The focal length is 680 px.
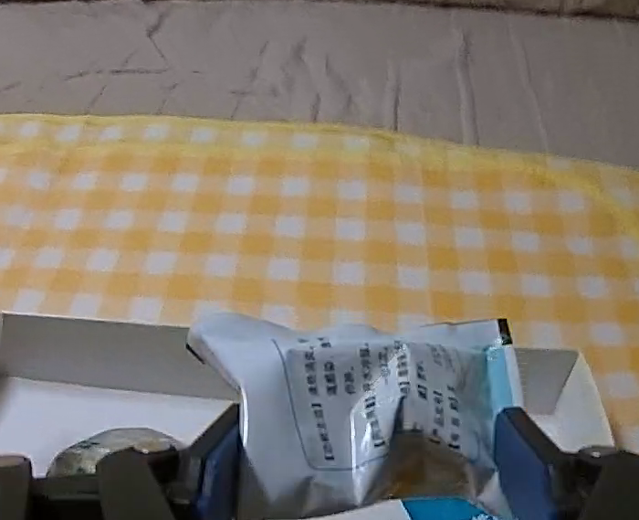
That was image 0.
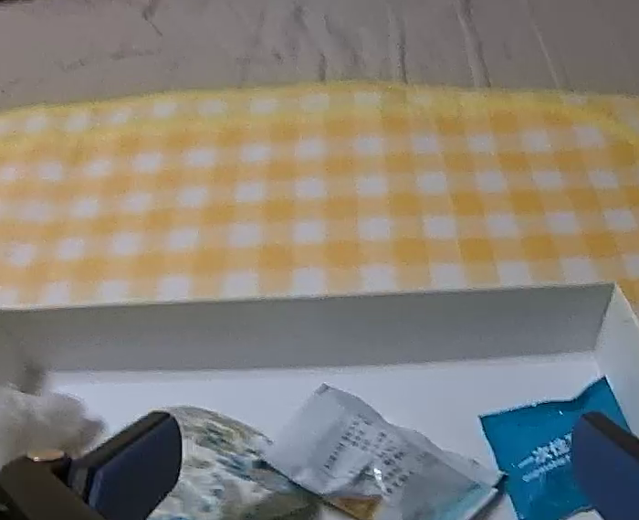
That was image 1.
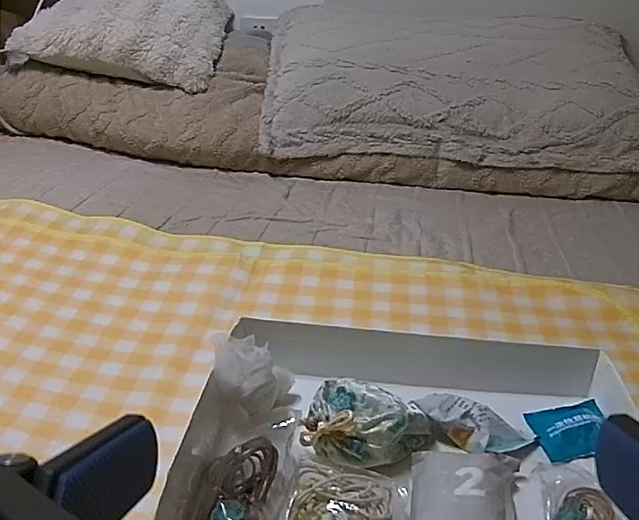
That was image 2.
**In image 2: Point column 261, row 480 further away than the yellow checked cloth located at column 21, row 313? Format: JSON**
{"answer": false}

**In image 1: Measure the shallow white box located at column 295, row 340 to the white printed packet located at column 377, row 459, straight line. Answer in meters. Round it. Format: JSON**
{"answer_m": 0.08}

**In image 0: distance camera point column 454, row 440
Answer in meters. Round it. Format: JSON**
{"answer_m": 0.13}

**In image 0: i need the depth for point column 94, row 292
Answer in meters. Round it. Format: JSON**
{"answer_m": 0.41}

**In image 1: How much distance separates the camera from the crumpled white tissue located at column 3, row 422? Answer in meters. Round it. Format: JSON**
{"answer_m": 0.27}

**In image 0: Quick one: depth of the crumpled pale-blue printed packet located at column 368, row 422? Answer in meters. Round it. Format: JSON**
{"answer_m": 0.13}

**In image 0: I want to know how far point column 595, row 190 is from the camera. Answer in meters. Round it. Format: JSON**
{"answer_m": 0.48}

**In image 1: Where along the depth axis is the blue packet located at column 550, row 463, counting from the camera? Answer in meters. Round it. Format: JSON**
{"answer_m": 0.27}

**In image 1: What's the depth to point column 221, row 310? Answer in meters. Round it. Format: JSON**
{"answer_m": 0.32}

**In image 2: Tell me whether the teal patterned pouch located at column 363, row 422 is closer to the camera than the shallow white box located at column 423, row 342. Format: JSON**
{"answer": true}

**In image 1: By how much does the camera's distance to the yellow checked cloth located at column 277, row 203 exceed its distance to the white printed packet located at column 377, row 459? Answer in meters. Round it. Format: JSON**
{"answer_m": 0.16}

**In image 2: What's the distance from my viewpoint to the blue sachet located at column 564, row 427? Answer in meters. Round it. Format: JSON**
{"answer_m": 0.50}

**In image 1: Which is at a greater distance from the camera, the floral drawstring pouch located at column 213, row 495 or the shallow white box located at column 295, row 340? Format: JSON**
{"answer": "shallow white box"}

